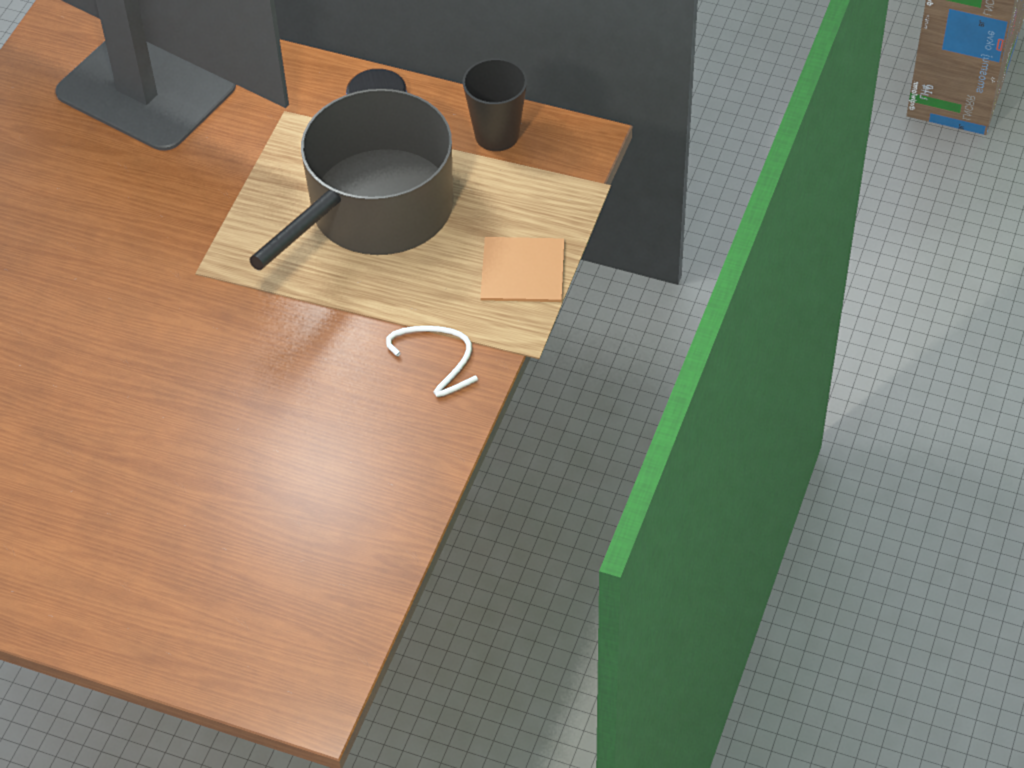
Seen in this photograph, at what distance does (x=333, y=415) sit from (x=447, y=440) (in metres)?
0.151

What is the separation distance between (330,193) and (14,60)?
0.631 m

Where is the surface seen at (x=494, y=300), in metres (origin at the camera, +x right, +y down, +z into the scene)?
(-0.023, -0.110, 2.871)

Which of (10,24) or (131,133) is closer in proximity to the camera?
(131,133)

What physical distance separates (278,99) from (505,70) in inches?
12.45

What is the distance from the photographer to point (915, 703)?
10.529 feet

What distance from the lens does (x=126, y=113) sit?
308.8 cm

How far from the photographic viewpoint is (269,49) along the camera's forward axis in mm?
2869

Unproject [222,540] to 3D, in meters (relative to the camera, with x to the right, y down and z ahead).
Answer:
(-0.351, 0.190, 2.655)

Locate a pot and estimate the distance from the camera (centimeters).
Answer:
[373, 163], 302.2 centimeters

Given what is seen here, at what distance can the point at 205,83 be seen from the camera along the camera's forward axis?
3.121m

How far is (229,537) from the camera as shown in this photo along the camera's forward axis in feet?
8.717

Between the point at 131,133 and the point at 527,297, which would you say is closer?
the point at 527,297

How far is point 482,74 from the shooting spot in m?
3.012

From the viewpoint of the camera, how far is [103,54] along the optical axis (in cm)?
316.2

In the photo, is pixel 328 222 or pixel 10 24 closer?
pixel 328 222

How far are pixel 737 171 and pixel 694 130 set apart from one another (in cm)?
12.4

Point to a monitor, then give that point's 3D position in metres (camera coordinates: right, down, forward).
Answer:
(166, 81), at (-0.493, -0.432, 3.125)

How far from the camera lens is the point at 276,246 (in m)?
2.756
